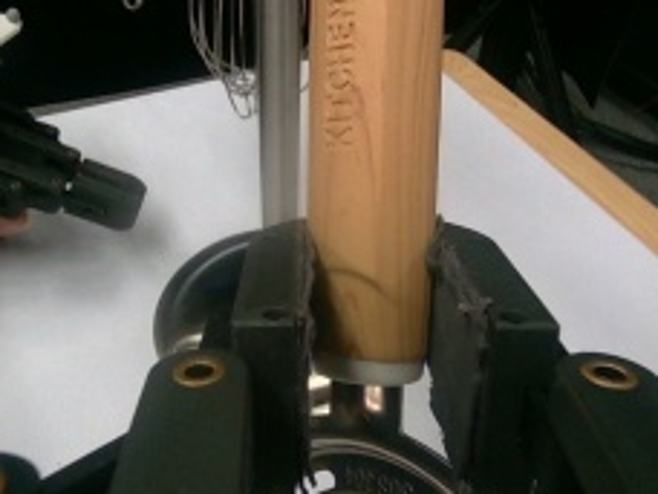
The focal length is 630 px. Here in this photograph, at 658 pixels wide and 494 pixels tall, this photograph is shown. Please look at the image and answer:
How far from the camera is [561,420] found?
0.070 metres

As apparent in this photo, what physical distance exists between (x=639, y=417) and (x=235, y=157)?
42.7 cm

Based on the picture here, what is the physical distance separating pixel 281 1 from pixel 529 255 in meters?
0.254

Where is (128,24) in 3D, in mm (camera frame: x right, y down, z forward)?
(-424, -469, 1302)

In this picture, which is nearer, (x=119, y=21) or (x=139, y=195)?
(x=139, y=195)

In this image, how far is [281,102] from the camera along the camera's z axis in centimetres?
26.4

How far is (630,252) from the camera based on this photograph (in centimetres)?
41.9

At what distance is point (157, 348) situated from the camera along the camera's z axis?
0.347 metres

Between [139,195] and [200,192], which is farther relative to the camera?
[200,192]

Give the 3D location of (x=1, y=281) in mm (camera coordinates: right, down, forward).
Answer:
(-202, 21, 376)

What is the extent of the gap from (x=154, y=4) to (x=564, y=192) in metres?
1.101

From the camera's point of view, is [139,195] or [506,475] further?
[139,195]

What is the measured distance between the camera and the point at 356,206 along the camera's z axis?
9.8 cm

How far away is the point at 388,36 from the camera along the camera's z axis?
0.096m

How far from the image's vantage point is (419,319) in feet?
0.327

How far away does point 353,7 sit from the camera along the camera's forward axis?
9.7 cm

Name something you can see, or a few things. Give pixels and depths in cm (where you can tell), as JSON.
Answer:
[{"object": "wooden-edged table", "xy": [619, 206], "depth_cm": 47.4}, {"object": "whisk", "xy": [220, 18]}]
